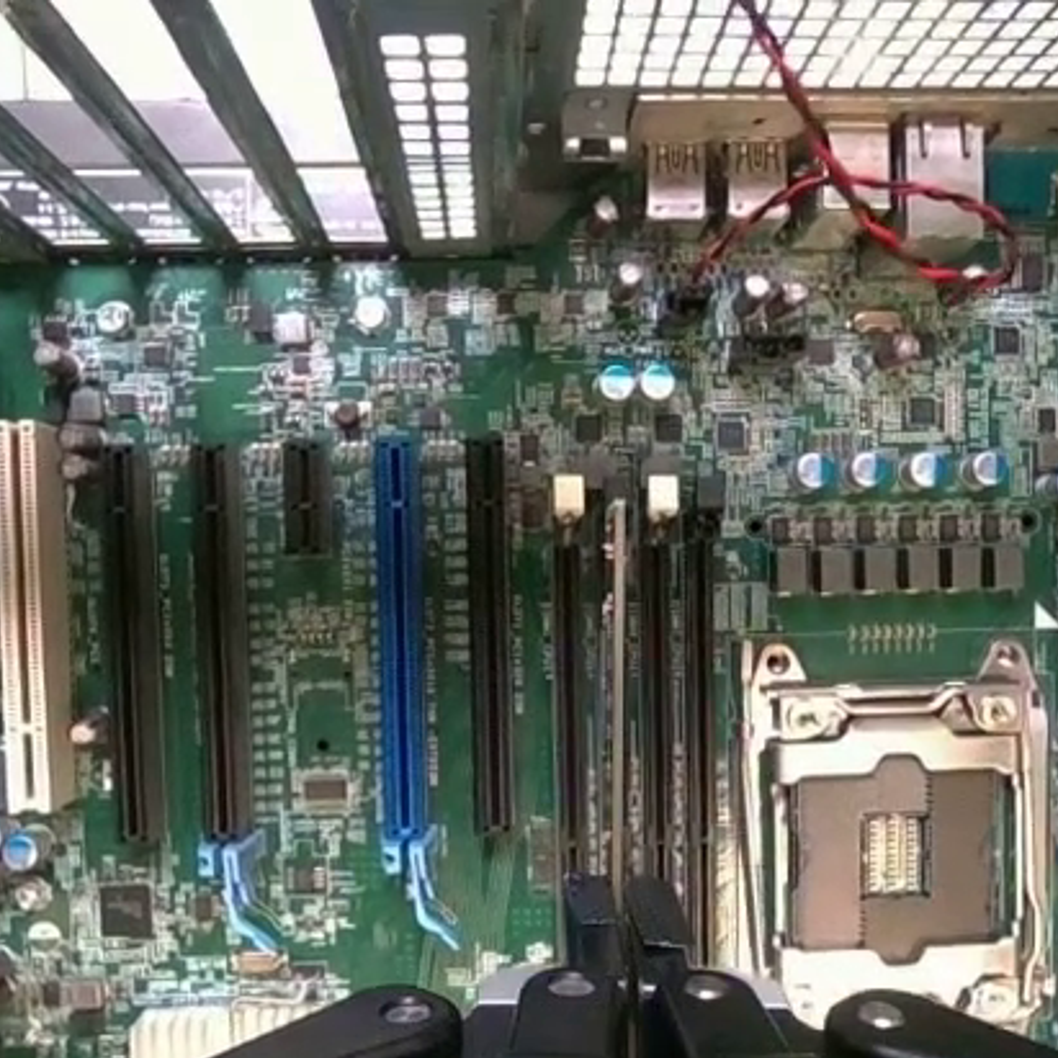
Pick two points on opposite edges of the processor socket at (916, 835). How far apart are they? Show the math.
Actual span ≈ 6.9 cm
Endpoints: (769, 837), (1045, 834)
Span in the image = √((1045 − 769)² + (837 − 834)²) = 276 px
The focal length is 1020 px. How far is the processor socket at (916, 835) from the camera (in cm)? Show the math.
Distance from the camera = focal length × actual span ÷ span in the image = 1020 × 6.9 ÷ 276 = 25.5 cm
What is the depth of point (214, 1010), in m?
0.237
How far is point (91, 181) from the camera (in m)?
0.190
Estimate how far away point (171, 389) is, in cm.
23.2
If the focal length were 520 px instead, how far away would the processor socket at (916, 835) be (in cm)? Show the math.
Distance from the camera = focal length × actual span ÷ span in the image = 520 × 6.9 ÷ 276 = 13.0 cm
